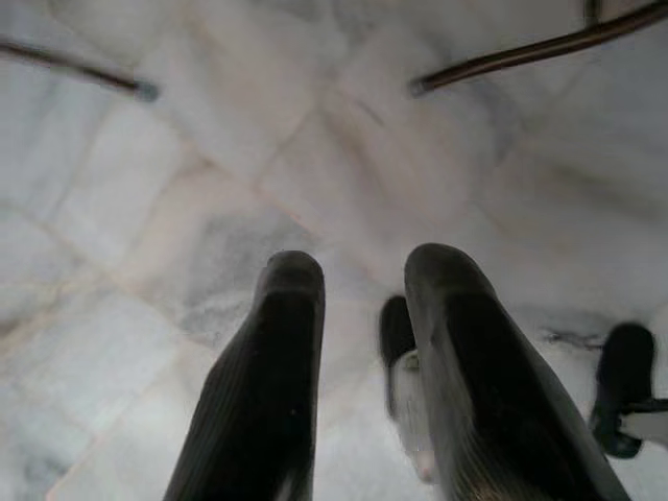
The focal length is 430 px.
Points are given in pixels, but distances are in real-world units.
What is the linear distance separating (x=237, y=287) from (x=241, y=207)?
0.122 m

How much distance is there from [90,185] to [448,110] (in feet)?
1.852

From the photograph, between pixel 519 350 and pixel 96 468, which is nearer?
pixel 519 350

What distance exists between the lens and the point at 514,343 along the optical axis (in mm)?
69

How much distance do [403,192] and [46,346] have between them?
60.4cm

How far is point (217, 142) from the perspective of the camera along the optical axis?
651 mm

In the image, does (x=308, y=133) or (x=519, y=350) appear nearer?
(x=519, y=350)

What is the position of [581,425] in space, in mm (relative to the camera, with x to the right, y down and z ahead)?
(39, 28, 67)

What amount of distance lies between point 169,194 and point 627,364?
0.706 metres

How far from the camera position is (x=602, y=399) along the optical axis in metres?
0.585

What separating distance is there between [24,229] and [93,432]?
0.339 m

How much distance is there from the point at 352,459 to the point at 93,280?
48.3 cm

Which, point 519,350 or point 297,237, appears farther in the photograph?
point 297,237

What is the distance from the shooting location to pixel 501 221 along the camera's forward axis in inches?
24.43

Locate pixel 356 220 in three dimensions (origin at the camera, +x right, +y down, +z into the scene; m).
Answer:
(0.028, -0.043, 0.634)

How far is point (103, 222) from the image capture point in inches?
26.08

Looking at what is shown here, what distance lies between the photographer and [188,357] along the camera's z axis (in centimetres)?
65.0

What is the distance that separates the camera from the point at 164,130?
2.157ft

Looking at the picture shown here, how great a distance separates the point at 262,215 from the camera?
2.112ft

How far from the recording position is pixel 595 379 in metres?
0.610

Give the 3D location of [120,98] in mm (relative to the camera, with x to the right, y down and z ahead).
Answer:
(-343, -240, 669)
